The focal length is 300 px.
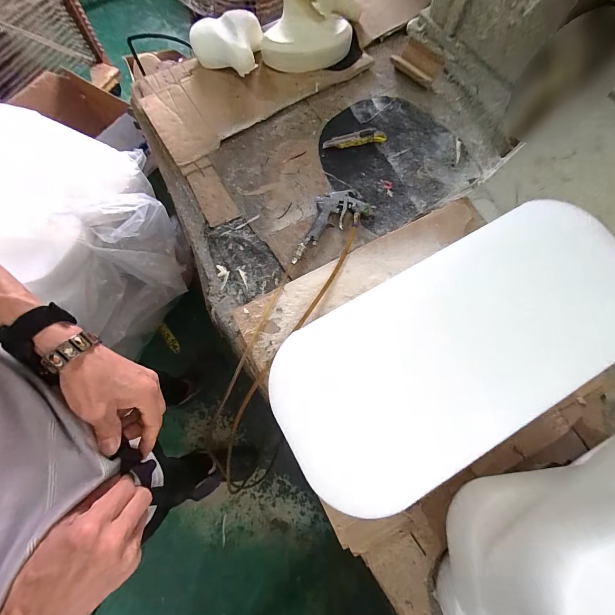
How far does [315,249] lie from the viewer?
2.255ft

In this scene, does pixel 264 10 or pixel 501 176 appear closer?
pixel 501 176

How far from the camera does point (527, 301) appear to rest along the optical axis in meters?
0.337

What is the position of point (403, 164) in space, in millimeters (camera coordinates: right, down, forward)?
(248, -368, 764)

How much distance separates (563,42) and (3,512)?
4.029 ft

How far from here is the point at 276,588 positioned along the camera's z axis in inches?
44.44

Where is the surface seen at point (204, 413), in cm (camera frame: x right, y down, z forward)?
(-45.3, 46.5, 130.1)

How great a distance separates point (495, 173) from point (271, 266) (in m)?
0.588

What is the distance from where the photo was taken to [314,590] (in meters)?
1.130

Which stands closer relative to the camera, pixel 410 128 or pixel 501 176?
pixel 501 176

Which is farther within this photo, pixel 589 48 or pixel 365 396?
pixel 589 48

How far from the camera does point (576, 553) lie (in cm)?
31.9

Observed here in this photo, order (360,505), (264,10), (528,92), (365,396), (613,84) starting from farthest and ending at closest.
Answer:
1. (264,10)
2. (528,92)
3. (613,84)
4. (365,396)
5. (360,505)

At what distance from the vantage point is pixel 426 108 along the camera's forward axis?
81.7 centimetres

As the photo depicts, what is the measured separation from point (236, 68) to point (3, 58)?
60.14 inches

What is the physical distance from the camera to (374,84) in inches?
32.54

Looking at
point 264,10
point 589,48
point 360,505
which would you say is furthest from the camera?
point 264,10

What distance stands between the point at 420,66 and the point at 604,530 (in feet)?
3.420

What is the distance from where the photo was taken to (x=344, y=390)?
0.326 meters

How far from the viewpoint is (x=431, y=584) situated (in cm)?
52.0

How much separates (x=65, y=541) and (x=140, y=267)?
674 millimetres

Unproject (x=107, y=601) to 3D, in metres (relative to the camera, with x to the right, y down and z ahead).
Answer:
(-0.711, 1.048, 1.055)

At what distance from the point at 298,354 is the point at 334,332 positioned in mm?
48
